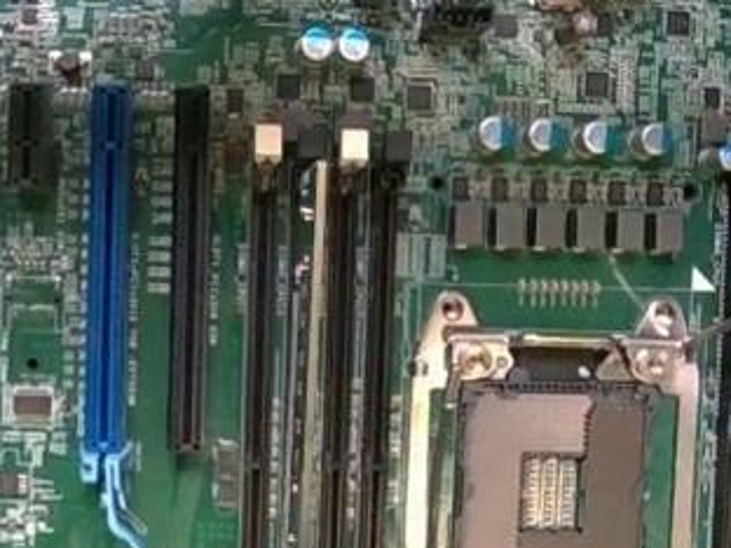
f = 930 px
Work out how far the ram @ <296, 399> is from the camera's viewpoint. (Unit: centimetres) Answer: I'd say 23.5 cm.
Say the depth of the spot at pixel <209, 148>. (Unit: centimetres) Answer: I'd estimate 23.0 cm.
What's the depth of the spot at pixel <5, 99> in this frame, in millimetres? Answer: About 223 mm from the camera.
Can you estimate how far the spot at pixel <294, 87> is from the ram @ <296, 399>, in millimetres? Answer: It comes to 79 mm.
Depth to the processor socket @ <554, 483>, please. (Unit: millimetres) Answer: Roughly 250 mm.
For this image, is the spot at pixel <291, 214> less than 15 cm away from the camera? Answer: No.
